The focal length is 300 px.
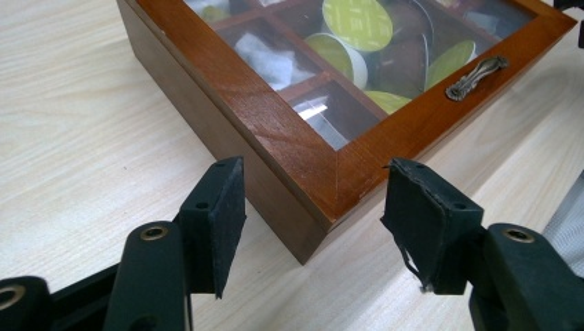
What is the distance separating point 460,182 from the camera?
20.2 cm

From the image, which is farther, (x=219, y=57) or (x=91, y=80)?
(x=91, y=80)

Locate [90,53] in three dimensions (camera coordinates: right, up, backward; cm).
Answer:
(-14.7, 8.2, -21.6)

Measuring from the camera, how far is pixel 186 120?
0.630 ft

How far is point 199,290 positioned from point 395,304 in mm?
116

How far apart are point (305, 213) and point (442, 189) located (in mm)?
58

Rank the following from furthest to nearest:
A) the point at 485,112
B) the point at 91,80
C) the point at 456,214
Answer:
the point at 485,112 → the point at 91,80 → the point at 456,214

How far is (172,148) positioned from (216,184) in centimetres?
11.3

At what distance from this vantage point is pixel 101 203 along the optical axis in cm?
15.8

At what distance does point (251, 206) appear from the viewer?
0.170 metres

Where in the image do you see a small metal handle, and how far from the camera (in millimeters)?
[477,76], 156 millimeters

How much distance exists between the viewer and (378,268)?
0.162 metres

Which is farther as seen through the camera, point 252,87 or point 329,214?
point 252,87

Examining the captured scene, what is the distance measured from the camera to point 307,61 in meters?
0.167

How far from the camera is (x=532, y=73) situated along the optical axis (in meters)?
0.287

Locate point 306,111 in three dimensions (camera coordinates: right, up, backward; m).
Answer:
(0.007, 0.027, -0.151)

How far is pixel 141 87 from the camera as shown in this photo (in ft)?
0.672

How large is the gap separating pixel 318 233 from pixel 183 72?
104 mm
